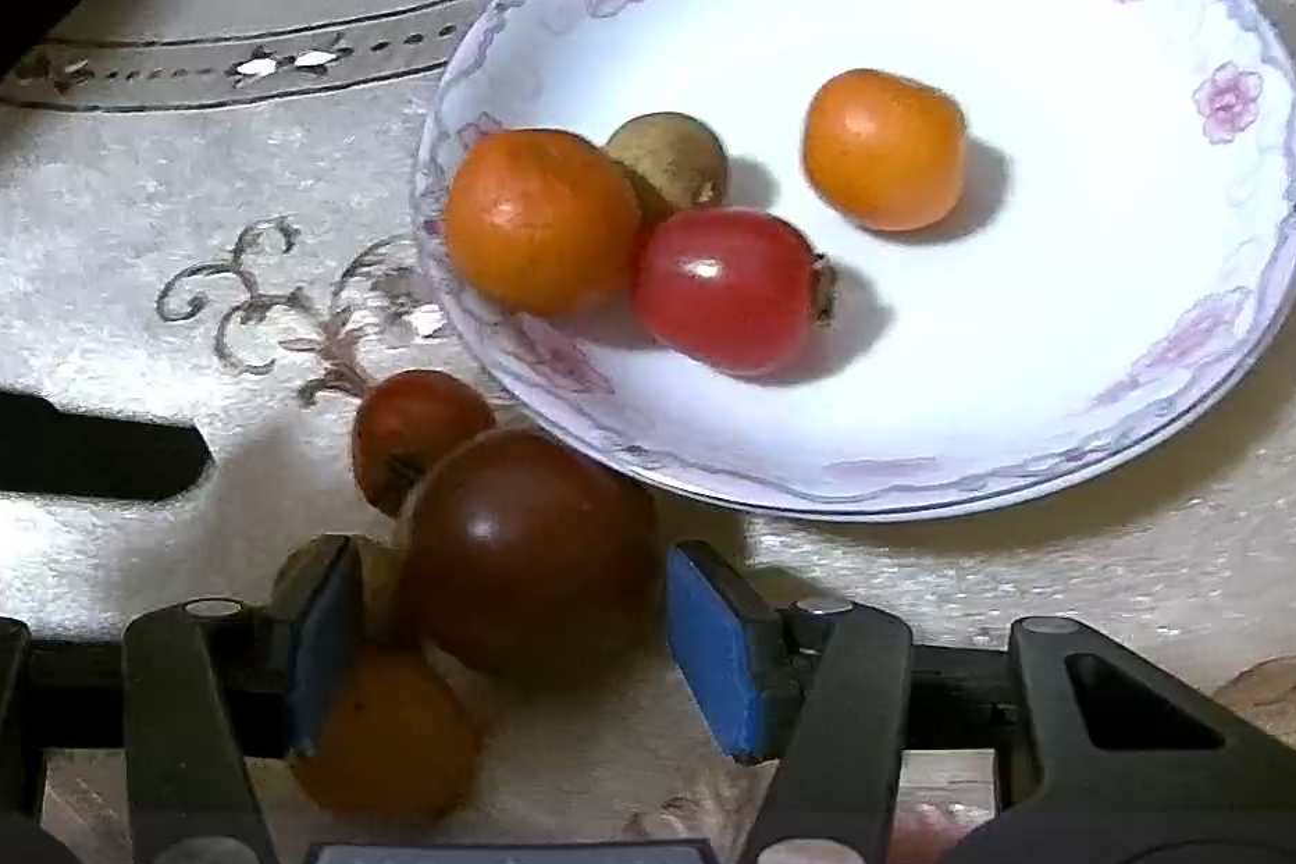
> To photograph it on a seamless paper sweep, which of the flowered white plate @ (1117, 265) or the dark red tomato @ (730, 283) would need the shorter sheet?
the dark red tomato
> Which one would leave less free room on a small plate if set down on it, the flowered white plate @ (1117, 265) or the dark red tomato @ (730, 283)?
the flowered white plate
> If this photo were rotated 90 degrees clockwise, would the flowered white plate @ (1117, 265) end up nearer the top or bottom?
bottom
